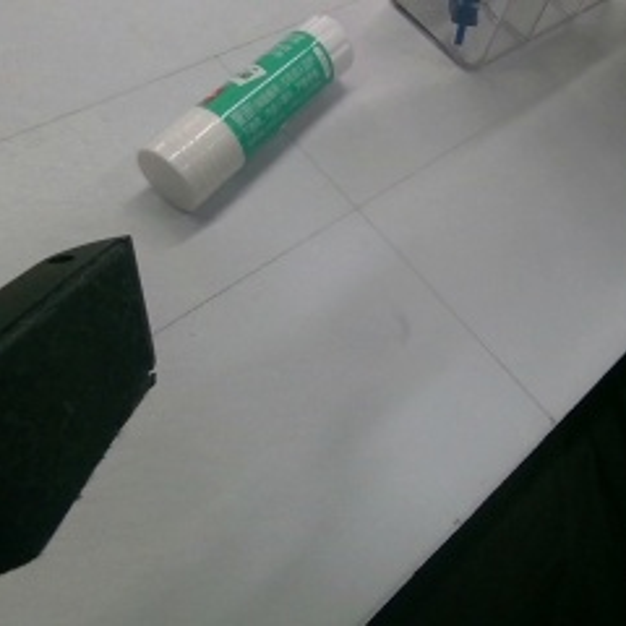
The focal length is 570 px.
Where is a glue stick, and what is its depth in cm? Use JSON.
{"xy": [196, 152], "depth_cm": 18.6}
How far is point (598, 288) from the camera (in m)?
0.226
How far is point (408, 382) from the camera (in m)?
0.191
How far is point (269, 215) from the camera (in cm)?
20.8
